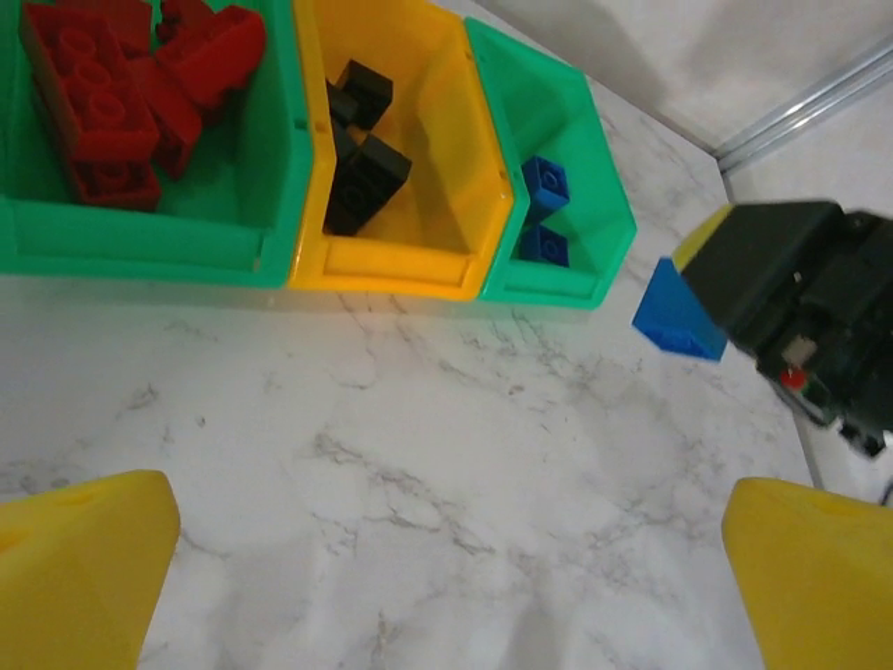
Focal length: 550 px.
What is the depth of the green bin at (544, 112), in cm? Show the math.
Actual span ≈ 18.2 cm
Edges: (547, 56), (560, 304)
Apparent span = √((560 - 547)² + (304 - 56)²) = 248 px
Distance = focal length × actual span / apparent span = 550 × 18.2 / 248 = 40.4 cm
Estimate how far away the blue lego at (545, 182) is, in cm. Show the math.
Actual span ≈ 4.3 cm
Edges: (544, 159), (548, 216)
Apparent span = √((548 - 544)² + (216 - 159)²) = 57 px
Distance = focal length × actual span / apparent span = 550 × 4.3 / 57 = 41.5 cm
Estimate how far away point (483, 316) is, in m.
0.38
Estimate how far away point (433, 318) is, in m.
0.35
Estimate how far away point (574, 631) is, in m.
0.33
